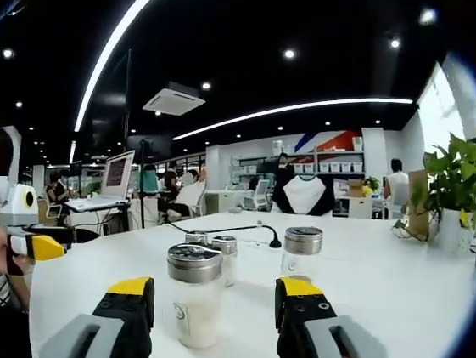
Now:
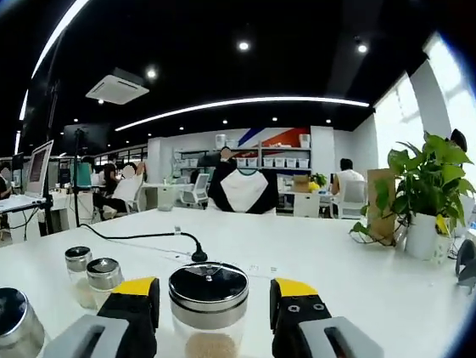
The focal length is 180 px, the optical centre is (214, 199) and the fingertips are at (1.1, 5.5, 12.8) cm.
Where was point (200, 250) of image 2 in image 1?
[276, 239]
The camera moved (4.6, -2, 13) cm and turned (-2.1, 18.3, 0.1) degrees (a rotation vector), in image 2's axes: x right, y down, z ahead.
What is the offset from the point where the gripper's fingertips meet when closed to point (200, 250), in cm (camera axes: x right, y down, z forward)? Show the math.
Same point in image 1: (276, 239)
Lens distortion: small
Corrected for the turn = (276, 239) rotated by (2.1, -18.3, -0.1) degrees = (216, 230)
Shift in y = 230 − 250 = -20 px
Pixels from centre = 230 − 199 = 31 px
Depth = (focal length × move down − pixels from centre × move ahead) / shift = (180 × (-2) − 31 × 13) / (-20) = (-360 − 403) / (-20) = -763 / (-20) = 38.1 cm
Right of the camera ≈ -3.1 cm
Down from the camera ≈ 11.2 cm
Offset = (right, down, depth) − fingertips = (-3.1, 11.2, 38.1) − (1.1, 5.5, 12.8) = (-4.2, 5.7, 25.3) cm
Is that point where the fingertips would close? no
